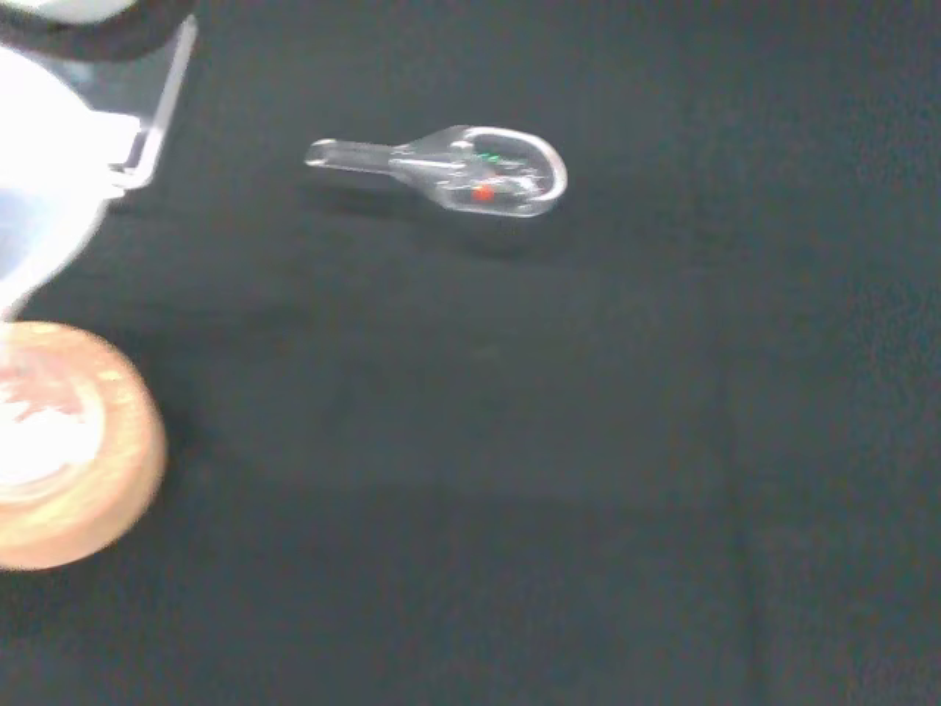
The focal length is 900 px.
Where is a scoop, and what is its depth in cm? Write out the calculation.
Location: (463, 168)
Endpoints: (309, 148), (568, 181)
Span in pixels = √((568 − 309)² + (181 − 148)²) = 261 px
Actual span ≈ 11.4 cm
Depth = focal length × actual span / span in pixels = 900 × 11.4 / 261 = 39.3 cm
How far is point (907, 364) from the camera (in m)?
0.396
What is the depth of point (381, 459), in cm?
33.8
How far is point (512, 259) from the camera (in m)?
0.386
